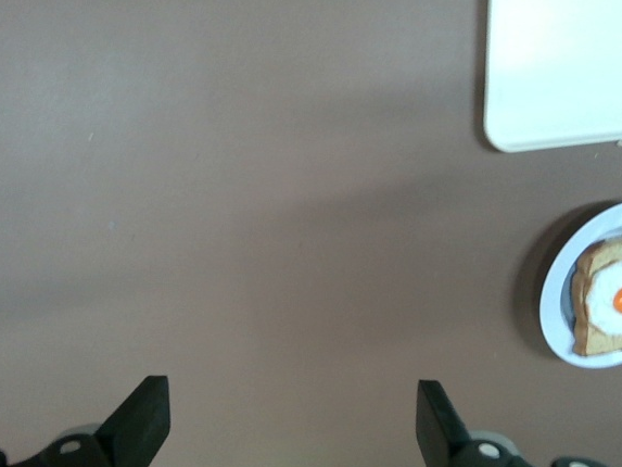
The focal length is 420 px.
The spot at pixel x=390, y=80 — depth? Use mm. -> 416 millimetres.
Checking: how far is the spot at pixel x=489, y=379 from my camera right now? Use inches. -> 21.3 inches.
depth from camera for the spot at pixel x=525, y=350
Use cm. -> 53.8 centimetres.
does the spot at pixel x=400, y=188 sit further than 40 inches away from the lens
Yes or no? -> No.
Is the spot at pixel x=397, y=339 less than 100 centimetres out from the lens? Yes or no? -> Yes.
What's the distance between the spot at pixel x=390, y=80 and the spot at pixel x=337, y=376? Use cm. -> 33.8 centimetres.
